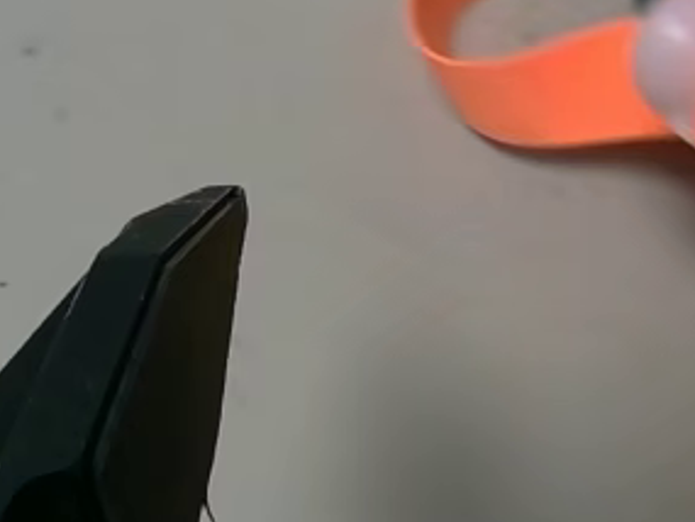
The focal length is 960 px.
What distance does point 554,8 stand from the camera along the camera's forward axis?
0.225 meters

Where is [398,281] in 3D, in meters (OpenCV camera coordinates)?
(0.011, 0.004, 0.201)

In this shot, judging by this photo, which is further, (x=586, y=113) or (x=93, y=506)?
(x=586, y=113)

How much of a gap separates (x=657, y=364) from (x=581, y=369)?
0.052ft

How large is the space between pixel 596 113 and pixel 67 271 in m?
0.113

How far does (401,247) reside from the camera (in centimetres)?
20.4

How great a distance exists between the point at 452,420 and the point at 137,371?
0.355 ft

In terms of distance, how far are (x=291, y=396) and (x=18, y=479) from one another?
11.4 centimetres

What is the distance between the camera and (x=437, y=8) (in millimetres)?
219

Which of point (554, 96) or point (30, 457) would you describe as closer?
point (30, 457)

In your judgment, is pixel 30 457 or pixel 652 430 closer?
pixel 30 457

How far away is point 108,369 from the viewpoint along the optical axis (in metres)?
0.092

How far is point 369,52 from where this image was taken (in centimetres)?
22.1

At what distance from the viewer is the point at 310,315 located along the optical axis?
0.200 meters

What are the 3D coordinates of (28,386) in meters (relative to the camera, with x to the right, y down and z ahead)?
(-0.029, 0.011, 0.094)

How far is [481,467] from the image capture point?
0.618 feet

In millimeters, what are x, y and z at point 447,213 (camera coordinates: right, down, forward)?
(22, -11, 206)

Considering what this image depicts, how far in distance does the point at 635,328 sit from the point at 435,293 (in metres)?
0.042

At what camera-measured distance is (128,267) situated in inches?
4.13

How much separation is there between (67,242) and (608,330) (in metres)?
0.114

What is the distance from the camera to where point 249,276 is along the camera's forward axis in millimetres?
203
